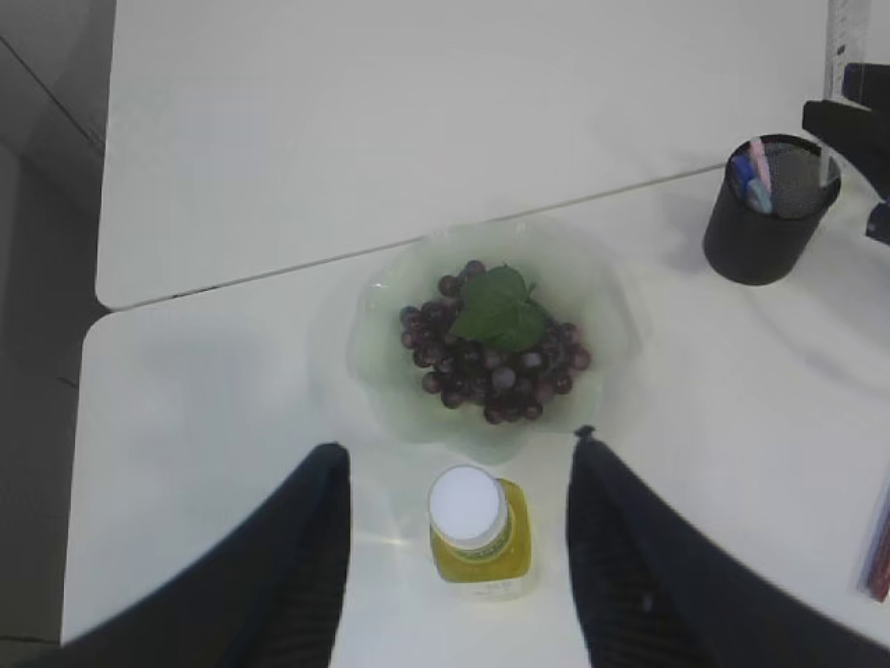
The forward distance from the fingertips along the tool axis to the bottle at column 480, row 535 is 0.182 m.
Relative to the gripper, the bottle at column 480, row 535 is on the right.
